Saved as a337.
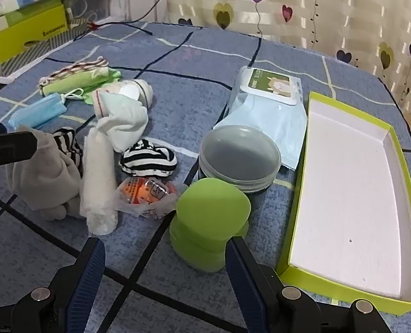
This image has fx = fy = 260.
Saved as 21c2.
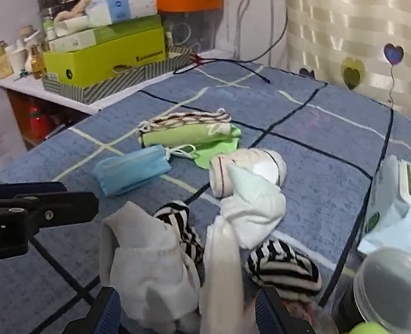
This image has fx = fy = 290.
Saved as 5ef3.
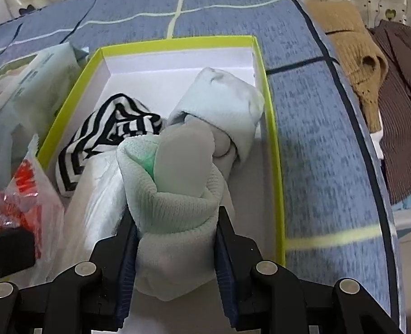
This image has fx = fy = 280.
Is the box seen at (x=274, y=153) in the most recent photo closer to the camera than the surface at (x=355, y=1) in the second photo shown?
yes
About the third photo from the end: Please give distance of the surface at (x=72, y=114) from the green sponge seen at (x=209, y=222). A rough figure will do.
approximately 28 cm
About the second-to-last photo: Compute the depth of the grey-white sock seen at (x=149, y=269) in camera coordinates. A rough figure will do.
approximately 16 cm
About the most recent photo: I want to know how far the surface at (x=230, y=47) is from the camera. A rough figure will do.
approximately 23 cm
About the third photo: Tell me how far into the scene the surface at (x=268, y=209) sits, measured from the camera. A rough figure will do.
approximately 16 cm
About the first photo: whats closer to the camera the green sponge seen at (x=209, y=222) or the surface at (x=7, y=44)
the green sponge seen at (x=209, y=222)
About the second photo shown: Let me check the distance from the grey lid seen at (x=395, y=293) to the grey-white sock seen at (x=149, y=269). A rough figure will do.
approximately 16 cm
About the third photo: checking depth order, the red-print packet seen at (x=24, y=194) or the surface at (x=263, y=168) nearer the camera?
the red-print packet seen at (x=24, y=194)
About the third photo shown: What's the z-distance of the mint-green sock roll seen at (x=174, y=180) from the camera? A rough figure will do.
approximately 11 cm
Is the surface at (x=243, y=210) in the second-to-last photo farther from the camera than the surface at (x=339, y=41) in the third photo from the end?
no
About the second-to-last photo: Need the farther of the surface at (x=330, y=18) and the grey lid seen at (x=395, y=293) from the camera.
the surface at (x=330, y=18)
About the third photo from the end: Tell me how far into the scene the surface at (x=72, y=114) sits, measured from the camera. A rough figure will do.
approximately 33 cm
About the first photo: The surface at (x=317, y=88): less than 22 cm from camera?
no
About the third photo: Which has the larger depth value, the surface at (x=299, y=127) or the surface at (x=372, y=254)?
the surface at (x=299, y=127)
